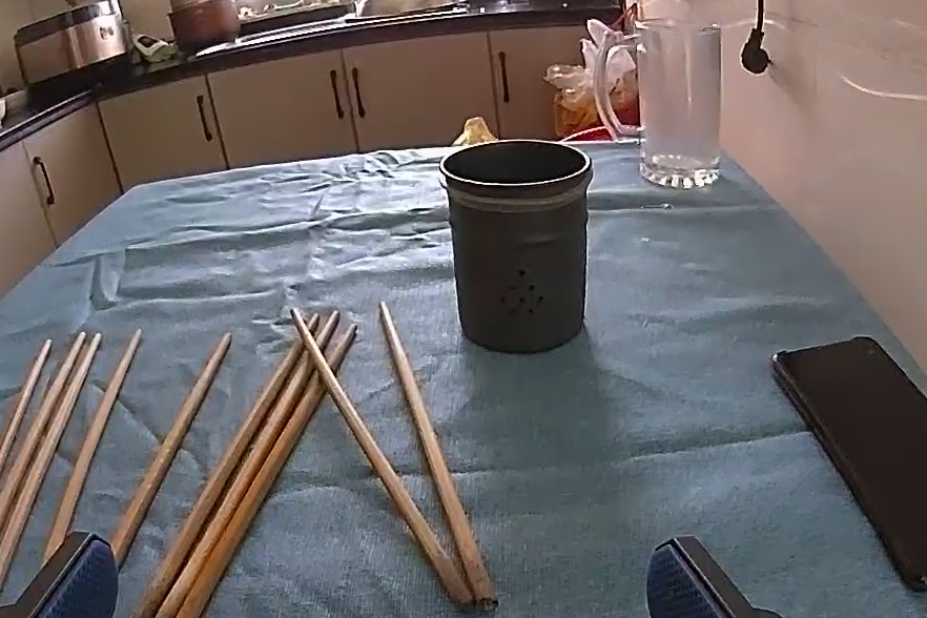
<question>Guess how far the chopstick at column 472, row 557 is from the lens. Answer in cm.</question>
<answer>23.2 centimetres</answer>
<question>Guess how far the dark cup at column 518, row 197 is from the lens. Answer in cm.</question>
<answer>30.2 centimetres</answer>
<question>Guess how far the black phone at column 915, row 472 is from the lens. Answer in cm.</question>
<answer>21.5 centimetres</answer>
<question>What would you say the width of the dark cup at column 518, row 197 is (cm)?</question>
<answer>7.1 centimetres</answer>
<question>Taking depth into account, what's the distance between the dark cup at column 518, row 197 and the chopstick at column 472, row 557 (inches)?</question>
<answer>6.7 inches</answer>
